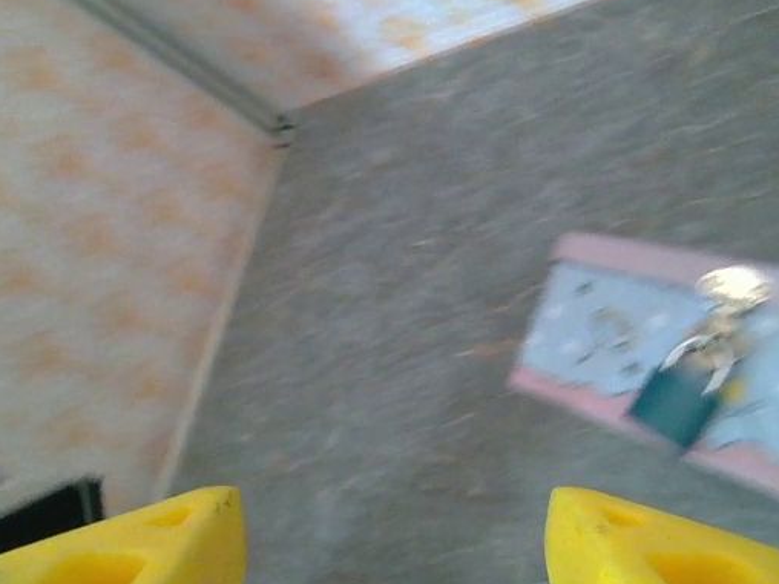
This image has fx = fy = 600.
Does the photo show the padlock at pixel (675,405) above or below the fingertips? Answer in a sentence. The padlock at pixel (675,405) appears above the fingertips in the photo.
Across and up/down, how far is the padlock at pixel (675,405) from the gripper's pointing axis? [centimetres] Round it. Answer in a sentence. Aligning the claw with the padlock at pixel (675,405) in the tool frame takes 10 cm to the right and 6 cm down.
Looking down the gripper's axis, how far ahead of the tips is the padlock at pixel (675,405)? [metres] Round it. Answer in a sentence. Along the tool axis, the padlock at pixel (675,405) sits beyond the tool tip by 0.11 m.
